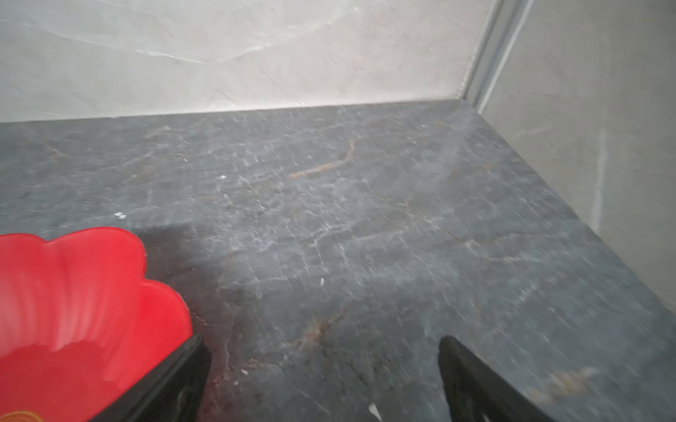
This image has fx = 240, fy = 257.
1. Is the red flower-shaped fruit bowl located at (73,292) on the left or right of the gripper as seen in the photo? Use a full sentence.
In this image, the red flower-shaped fruit bowl located at (73,292) sits on the gripper's left.
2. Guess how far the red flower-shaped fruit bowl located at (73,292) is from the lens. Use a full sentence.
The depth of the red flower-shaped fruit bowl located at (73,292) is 17.1 cm.
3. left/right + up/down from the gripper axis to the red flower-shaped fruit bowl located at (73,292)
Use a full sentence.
In gripper coordinates, pointing the fingers straight at the red flower-shaped fruit bowl located at (73,292) calls for a shift of 18.3 cm to the left and 4.0 cm down.
